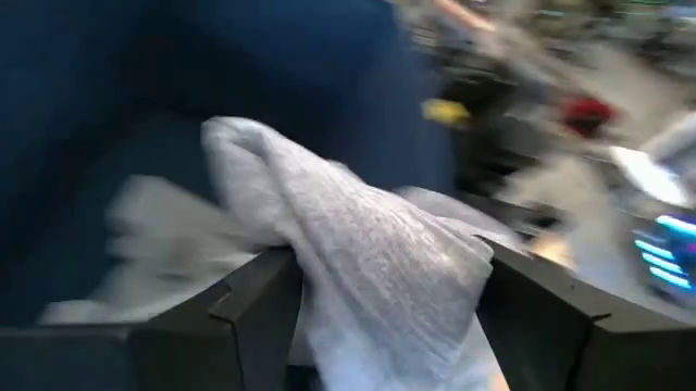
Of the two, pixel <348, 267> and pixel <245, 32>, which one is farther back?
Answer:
Pixel <245, 32>
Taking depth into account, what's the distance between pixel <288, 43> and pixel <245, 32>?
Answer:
1.9 inches
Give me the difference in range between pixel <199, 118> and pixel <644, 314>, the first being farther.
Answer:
14.1 inches
